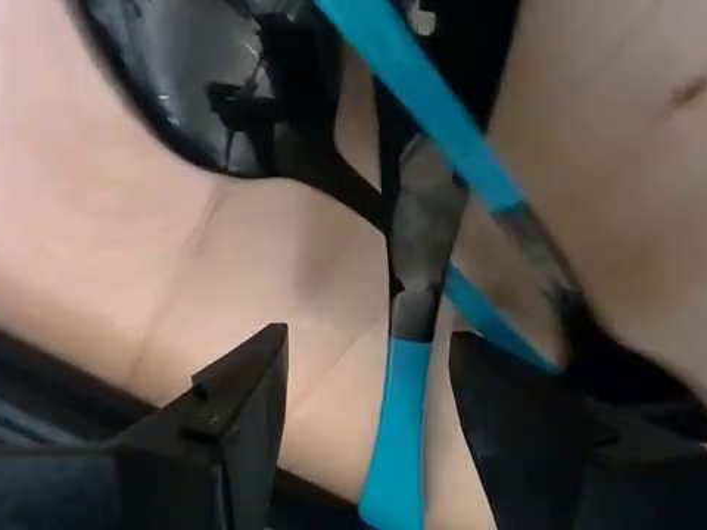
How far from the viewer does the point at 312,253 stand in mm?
103

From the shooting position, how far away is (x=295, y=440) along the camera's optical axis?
143 mm

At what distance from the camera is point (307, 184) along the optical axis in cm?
9.3

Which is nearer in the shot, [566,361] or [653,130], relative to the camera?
[653,130]

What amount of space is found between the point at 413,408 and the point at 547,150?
0.223 ft

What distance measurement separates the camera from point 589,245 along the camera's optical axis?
0.092 metres

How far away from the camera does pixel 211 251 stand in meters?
0.107

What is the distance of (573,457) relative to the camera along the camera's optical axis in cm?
6.2

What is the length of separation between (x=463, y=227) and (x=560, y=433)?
1.65 inches

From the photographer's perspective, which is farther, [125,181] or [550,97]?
[125,181]

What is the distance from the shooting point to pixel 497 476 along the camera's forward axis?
84 mm

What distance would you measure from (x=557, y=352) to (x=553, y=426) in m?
0.044

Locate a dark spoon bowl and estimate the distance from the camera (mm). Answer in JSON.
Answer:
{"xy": [202, 89], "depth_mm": 82}

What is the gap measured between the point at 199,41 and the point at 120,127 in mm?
28

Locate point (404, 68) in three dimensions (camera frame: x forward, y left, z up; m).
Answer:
(0.078, -0.008, 0.032)

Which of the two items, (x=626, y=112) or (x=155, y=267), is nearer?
(x=626, y=112)

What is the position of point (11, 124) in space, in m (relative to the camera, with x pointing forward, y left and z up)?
(0.097, 0.072, 0.030)

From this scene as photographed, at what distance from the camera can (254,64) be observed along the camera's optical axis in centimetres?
7.9
